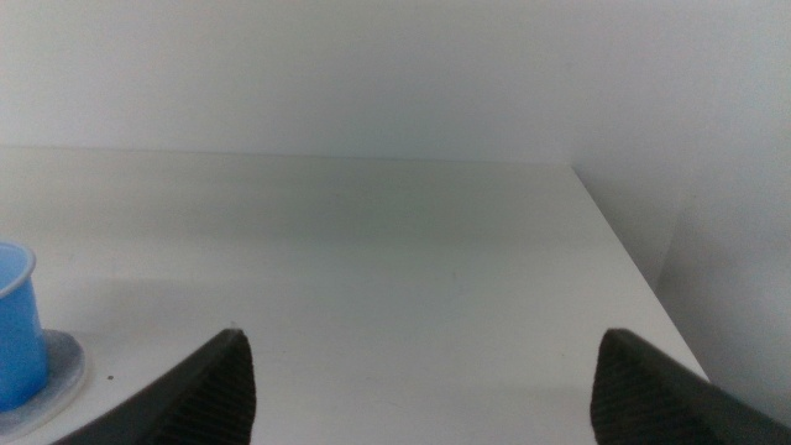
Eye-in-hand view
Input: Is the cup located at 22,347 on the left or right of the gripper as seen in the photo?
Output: left
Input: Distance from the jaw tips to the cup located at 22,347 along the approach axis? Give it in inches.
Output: 6.3
